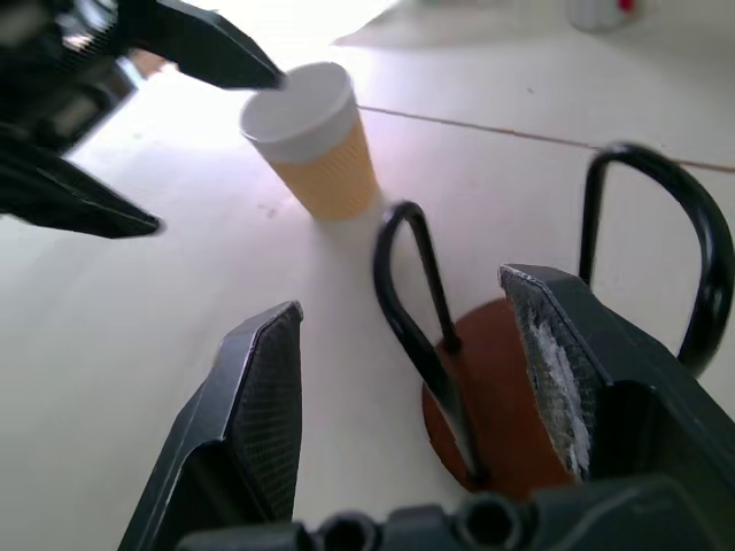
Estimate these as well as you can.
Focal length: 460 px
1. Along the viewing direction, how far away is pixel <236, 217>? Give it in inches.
The depth is 12.9 in.
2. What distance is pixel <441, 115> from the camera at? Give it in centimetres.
Its depth is about 32.8 cm.
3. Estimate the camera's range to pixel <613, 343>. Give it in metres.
Estimated at 0.064 m.
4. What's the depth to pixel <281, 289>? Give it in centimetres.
Pixel <281, 289> sits about 27.9 cm away.
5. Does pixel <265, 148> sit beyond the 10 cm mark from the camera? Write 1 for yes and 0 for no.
1
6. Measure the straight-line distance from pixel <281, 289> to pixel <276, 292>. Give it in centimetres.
That's roughly 0.4 cm.
